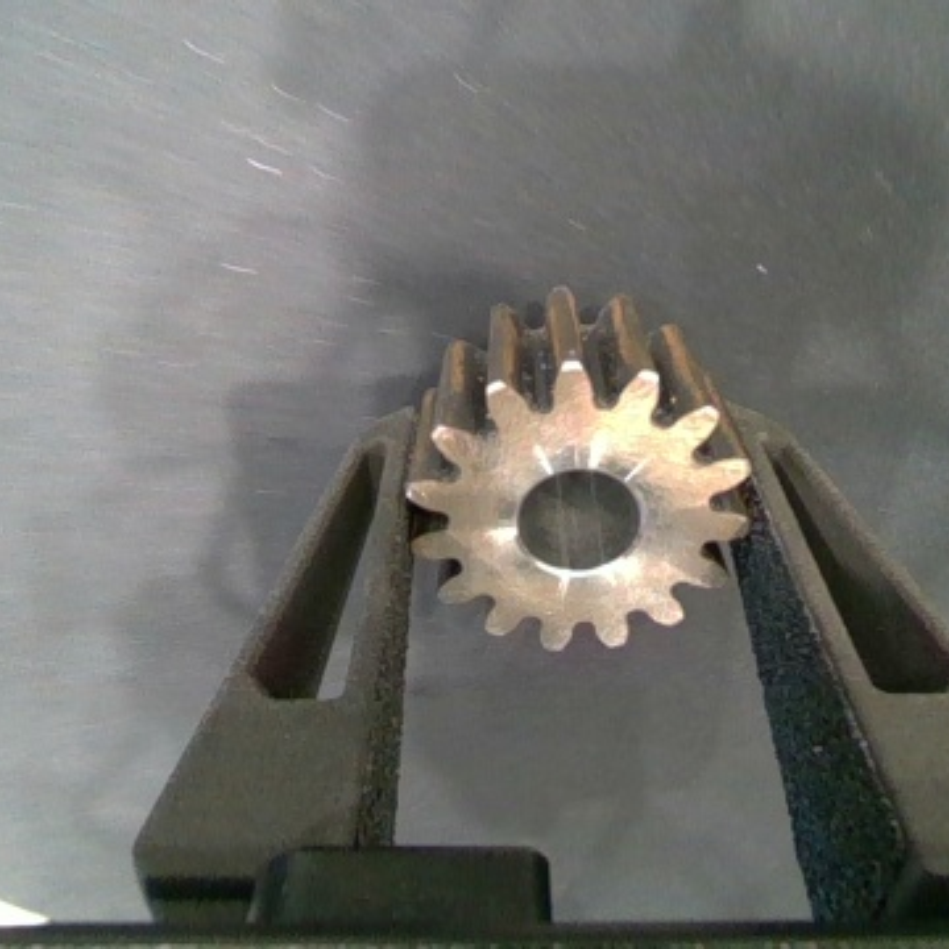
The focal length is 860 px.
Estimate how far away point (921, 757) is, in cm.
6.9
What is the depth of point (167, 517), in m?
0.147
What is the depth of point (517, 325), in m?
0.116
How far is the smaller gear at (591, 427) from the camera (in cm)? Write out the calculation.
True span ≈ 4.7 cm
Edge pixels: (548, 646), (617, 302)
Span in pixels = sqrt((617 - 548)^2 + (646 - 302)^2) = 351 px
Distance = focal length * true span / span in pixels = 860 * 4.7 / 351 = 11.5 cm
